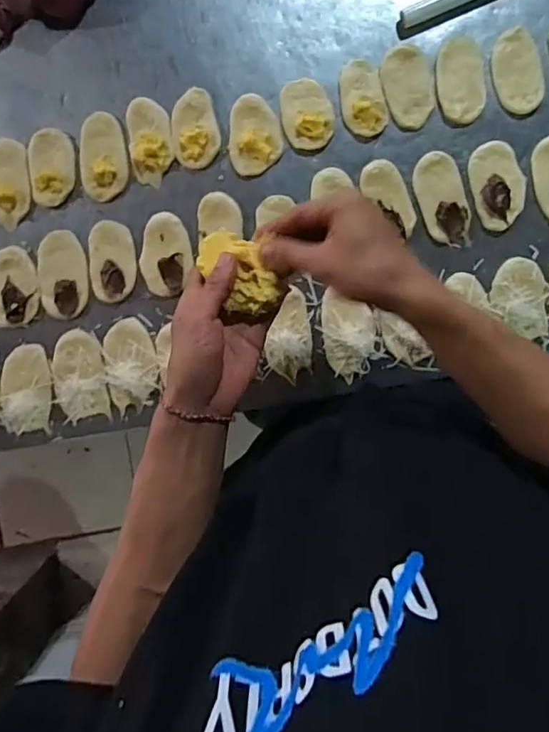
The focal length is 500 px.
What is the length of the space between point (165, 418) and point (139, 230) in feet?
0.915

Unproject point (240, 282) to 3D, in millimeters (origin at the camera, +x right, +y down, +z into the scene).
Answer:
(-28, -73, 404)

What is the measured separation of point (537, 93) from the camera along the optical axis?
0.492 m

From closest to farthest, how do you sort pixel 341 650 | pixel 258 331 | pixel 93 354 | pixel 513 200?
pixel 341 650 < pixel 258 331 < pixel 513 200 < pixel 93 354

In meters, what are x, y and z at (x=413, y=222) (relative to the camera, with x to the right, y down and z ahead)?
(0.155, -0.164, 0.530)

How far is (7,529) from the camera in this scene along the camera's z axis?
1626 mm

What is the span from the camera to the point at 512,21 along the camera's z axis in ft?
1.599

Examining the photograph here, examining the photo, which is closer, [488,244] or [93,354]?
[488,244]

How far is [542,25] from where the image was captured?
1.586 ft

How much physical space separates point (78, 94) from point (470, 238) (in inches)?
19.53

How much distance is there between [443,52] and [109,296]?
47.7 cm

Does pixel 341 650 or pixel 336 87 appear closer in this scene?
pixel 341 650

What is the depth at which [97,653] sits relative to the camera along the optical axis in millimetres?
394

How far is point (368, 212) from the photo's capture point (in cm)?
35.6

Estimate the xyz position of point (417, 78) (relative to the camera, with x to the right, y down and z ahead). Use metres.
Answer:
(0.164, -0.330, 0.505)

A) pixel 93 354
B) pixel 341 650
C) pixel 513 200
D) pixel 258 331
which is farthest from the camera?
pixel 93 354

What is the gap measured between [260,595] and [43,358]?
0.338 meters

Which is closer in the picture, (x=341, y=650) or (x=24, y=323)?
(x=341, y=650)

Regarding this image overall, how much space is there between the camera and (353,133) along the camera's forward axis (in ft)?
1.723

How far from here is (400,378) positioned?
572 mm

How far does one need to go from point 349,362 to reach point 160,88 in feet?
1.267

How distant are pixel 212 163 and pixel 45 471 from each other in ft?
4.168

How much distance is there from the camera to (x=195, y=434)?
15.73 inches
